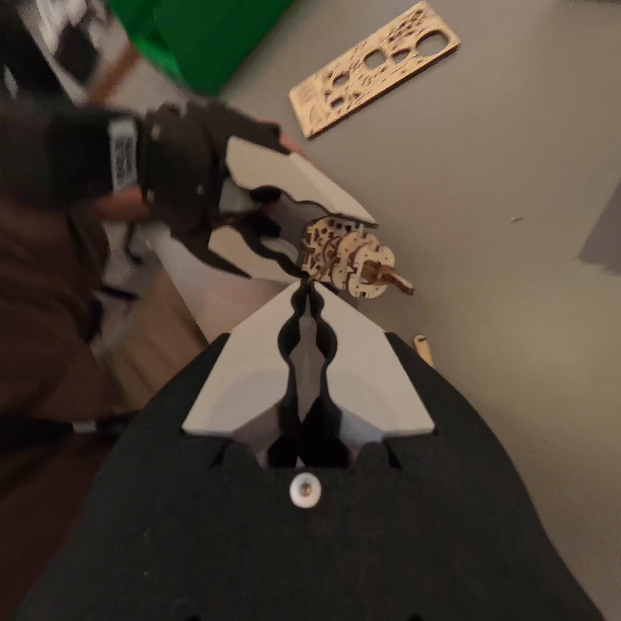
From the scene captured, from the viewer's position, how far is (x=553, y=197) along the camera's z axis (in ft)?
0.62

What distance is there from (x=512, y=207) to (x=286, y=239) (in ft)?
0.64

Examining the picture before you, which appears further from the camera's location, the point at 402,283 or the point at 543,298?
the point at 543,298

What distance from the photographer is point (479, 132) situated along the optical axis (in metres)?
0.22

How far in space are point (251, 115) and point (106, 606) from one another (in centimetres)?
43.8

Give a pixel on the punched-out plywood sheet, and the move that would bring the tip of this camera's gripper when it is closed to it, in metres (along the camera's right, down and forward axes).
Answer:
(374, 67), offset (0.072, -0.254, 0.136)

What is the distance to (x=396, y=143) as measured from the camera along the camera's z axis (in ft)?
0.83

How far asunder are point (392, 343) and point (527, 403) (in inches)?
5.45

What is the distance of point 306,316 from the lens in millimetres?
239

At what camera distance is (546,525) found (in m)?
0.15

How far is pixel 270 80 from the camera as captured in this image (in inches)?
13.93

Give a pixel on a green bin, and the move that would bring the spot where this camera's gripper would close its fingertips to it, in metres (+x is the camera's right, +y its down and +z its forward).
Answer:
(201,37), offset (-0.140, -0.339, 0.185)

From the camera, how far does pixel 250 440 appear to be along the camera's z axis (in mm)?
66

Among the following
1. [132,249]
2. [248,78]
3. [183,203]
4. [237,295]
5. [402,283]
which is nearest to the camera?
[402,283]

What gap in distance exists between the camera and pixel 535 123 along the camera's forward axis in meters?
0.21

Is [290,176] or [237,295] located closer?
[290,176]

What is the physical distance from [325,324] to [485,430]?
5.7 centimetres

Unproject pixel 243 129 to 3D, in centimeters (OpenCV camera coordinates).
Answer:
(-4.0, -10.8, 15.5)

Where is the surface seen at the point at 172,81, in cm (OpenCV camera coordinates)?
(-24.1, -40.2, 45.7)
